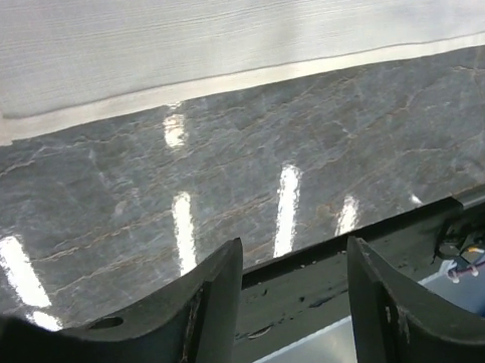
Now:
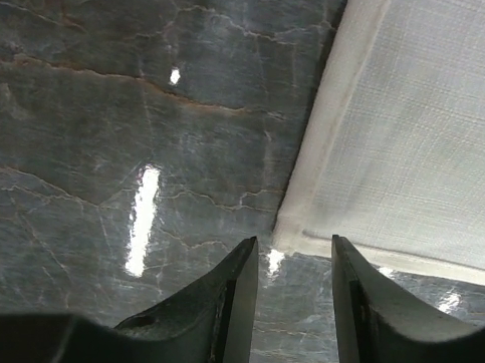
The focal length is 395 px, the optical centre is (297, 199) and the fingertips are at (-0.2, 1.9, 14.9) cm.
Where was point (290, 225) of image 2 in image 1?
out of view
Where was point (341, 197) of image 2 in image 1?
[9, 61]
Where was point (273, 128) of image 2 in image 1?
out of view
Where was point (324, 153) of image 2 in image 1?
out of view
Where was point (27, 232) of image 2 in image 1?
out of view
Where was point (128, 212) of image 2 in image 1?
out of view
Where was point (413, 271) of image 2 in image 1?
[140, 108]
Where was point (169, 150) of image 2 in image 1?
out of view
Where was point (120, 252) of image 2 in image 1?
out of view
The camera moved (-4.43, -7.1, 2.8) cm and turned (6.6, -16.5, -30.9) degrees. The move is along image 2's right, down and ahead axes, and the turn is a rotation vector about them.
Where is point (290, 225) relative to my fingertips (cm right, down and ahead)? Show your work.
Same point in image 1: out of view, so can't triangulate
Depth ≈ 16.0 cm
Right of the camera = (x − centre x) × depth ÷ focal length = (290 − 297) × 16.0 ÷ 395 = -0.3 cm
Down from the camera = (y − centre y) × depth ÷ focal length = (225 − 199) × 16.0 ÷ 395 = 1.1 cm
From the fingertips = (right, down, depth) − fingertips = (-0.3, 1.1, 16.0) − (-0.2, 1.9, 14.9) = (-0.1, -0.8, 1.1) cm
Between the fingers? maybe
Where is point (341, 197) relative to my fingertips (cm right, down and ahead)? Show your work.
Same point in image 1: (9, 61)
Lens distortion: small
Without the rotation = (9, 61) rotated by (-6.6, 16.5, 30.9) degrees = (238, 42)
Shift in y = 42 − 197 = -155 px
Pixels from centre = 42 − 199 = -157 px
Depth = (focal length × move down − pixels from centre × move ahead) ÷ shift = (395 × (-7.1) − (-157) × 2.8) ÷ (-155) = (-2804.5 − (-439.6)) ÷ (-155) = -2364.9 ÷ (-155) = 15.3 cm
Right of the camera = (x − centre x) × depth ÷ focal length = (341 − 297) × 15.3 ÷ 395 = 1.7 cm
Down from the camera = (y − centre y) × depth ÷ focal length = (197 − 199) × 15.3 ÷ 395 = -0.1 cm
From the fingertips = (right, down, depth) − fingertips = (1.7, -0.1, 15.3) − (-0.2, 1.9, 14.9) = (1.9, -2.0, 0.4) cm
Between the fingers? no
